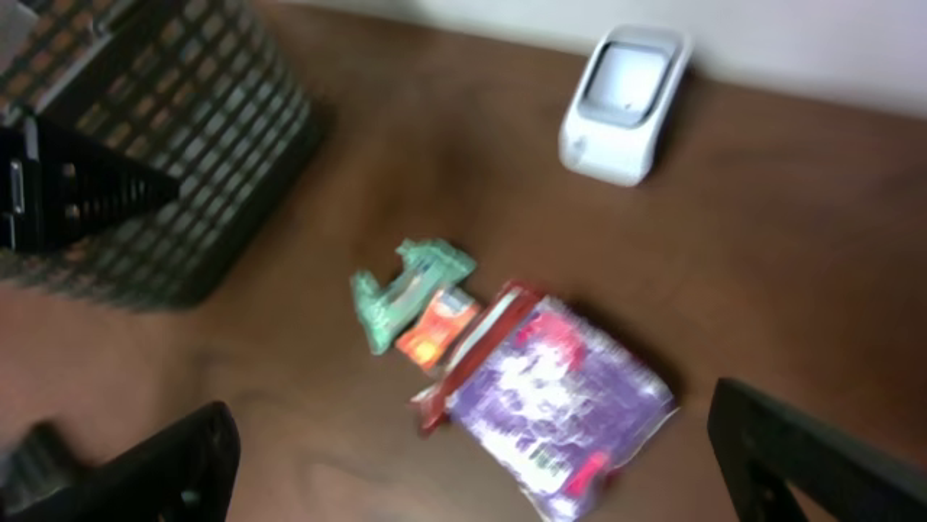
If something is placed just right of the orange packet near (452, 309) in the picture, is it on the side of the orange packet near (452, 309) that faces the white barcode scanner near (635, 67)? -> Yes
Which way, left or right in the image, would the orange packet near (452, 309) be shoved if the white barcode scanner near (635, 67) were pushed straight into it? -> Left
